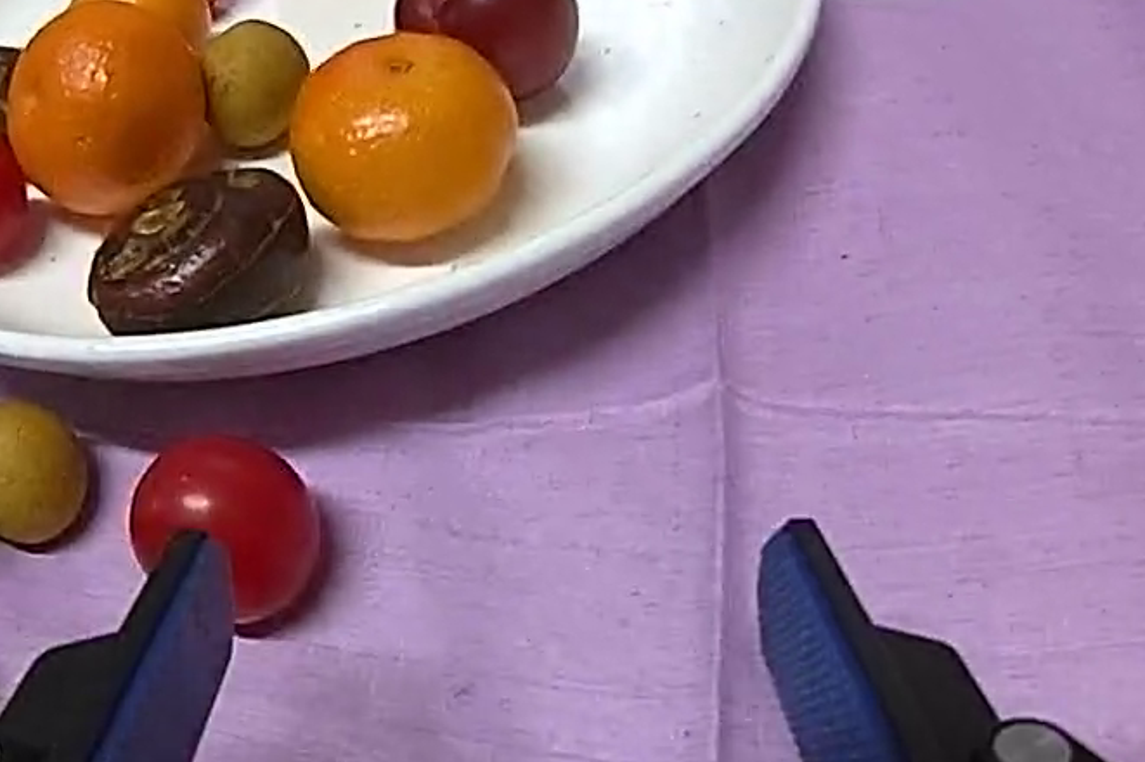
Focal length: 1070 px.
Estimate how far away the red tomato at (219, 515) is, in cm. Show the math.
Real size ≈ 3.0 cm
Endpoints: (145, 473), (314, 569)
Size in the image = sqrt((314 - 145)^2 + (569 - 473)^2) = 194 px
Distance = focal length * real size / size in the image = 1070 * 3.0 / 194 = 16.5 cm
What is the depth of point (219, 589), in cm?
11.5
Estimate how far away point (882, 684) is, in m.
0.086
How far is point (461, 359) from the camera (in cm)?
19.5
